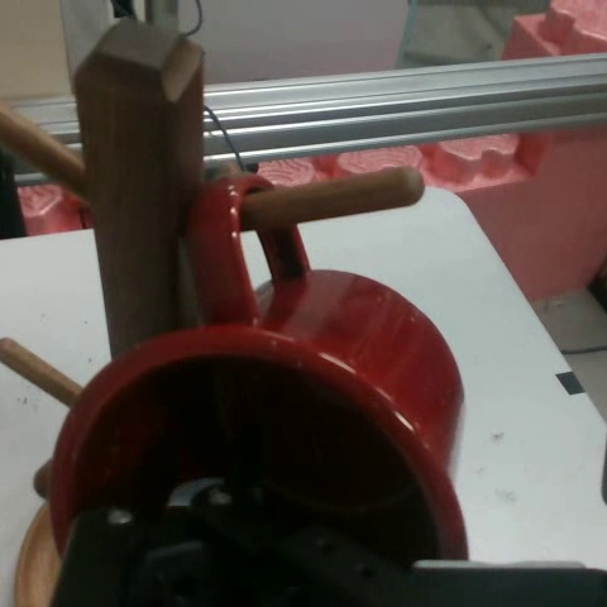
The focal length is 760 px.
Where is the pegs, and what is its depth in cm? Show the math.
Location: (334, 200)
Opposite edges: (242, 212), (423, 184)
Size in pixels = √((423 − 242)² + (212 − 184)²) = 183 px
True size ≈ 4.5 cm
Depth = focal length × true size ÷ size in pixels = 760 × 4.5 ÷ 183 = 18.7 cm
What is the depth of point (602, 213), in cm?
117.8
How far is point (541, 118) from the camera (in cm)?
85.1
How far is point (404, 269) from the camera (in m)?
0.560
